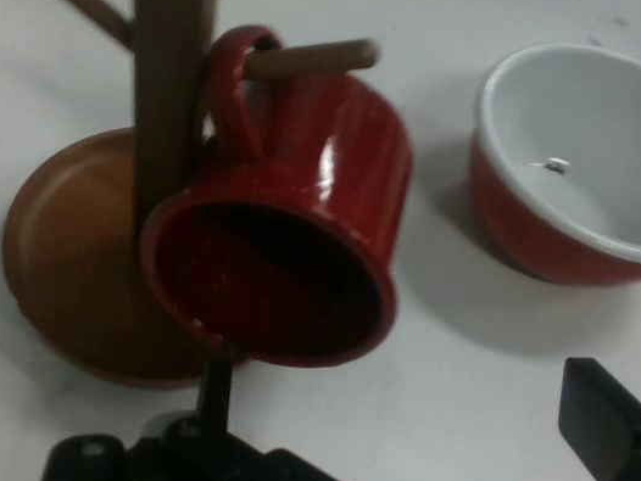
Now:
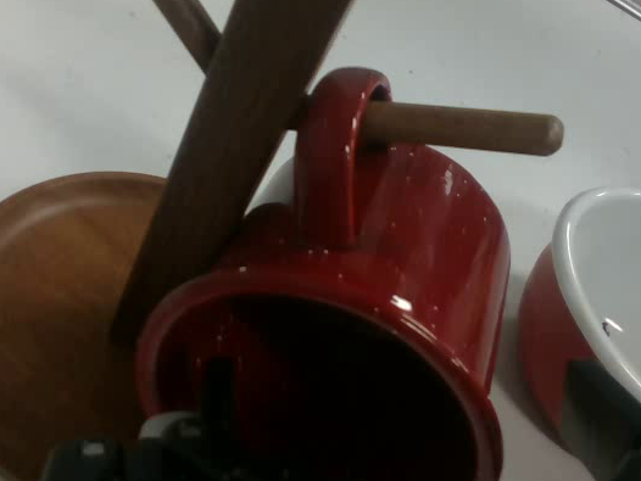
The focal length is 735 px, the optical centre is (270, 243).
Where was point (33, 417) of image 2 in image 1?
[90, 323]
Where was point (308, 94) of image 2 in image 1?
[206, 55]
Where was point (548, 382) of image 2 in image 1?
[491, 222]
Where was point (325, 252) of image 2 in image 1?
[244, 167]
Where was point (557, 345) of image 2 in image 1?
[488, 191]
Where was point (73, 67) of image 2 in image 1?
[65, 48]
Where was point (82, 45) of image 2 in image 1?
[68, 27]
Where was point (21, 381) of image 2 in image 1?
[76, 300]
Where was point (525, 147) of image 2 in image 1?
[352, 65]
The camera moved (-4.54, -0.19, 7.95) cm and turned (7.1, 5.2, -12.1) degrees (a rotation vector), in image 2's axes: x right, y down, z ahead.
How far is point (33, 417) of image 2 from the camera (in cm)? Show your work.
In image 1: (90, 323)
Lens distortion: small
With the camera's turn undone = (90, 323) rotated by (-7.1, -5.2, 12.1) degrees = (-10, 371)
Shift in y = 371 - 417 = -46 px
Pixels from centre = 371 - 243 = 128 px
Depth = (focal length · move down - pixels from centre · move ahead) / shift = (735 · (-0.19) - 128 · 7.95) / (-46) = (-139.65 - 1017.6) / (-46) = -1157.25 / (-46) = 25.2 cm
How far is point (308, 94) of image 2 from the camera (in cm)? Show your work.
In image 1: (206, 55)
Lens distortion: small
With the camera's turn undone = (206, 55) rotated by (-7.1, -5.2, 12.1) degrees = (172, 132)
Shift in x = 172 - 308 = -136 px
Pixels from centre = 172 - 270 = -98 px
Depth = (focal length · move right - pixels from centre · move ahead) / shift = (735 · (-4.54) - (-98) · 7.95) / (-136) = (-3336.9 - (-779.1)) / (-136) = -2557.8 / (-136) = 18.8 cm
